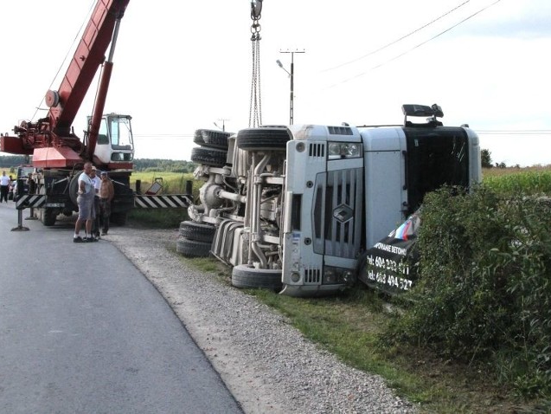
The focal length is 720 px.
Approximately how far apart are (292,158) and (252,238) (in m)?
1.67

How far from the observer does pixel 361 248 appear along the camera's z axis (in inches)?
387

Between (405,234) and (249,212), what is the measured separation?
10.9 ft

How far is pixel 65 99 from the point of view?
22223mm

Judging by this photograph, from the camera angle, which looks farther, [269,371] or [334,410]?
[269,371]

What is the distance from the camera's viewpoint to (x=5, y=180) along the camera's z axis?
40.9 metres

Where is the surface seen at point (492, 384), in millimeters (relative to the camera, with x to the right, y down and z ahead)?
(1739, 1424, 5800)

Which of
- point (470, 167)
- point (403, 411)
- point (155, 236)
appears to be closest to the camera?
point (403, 411)

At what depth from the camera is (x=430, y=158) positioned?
9921 mm

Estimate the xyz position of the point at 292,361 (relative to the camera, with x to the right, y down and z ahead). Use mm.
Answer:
(155, 1380, 6473)

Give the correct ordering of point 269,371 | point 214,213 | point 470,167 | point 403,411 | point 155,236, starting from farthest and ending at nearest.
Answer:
1. point 155,236
2. point 214,213
3. point 470,167
4. point 269,371
5. point 403,411

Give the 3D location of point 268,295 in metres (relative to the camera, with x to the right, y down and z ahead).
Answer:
(-0.09, 1.16, 9.49)

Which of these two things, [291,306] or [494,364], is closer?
[494,364]

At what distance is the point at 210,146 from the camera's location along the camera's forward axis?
1399cm

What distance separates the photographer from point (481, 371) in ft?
19.8

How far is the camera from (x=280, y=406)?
17.6 ft

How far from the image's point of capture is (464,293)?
607 cm

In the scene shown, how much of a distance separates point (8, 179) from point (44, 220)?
22.1m

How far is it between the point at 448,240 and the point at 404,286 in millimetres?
1522

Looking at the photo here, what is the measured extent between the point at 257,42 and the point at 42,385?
11.8m

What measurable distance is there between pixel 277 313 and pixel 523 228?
144 inches

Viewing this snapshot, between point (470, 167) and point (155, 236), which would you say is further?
point (155, 236)

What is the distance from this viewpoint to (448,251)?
6280 mm
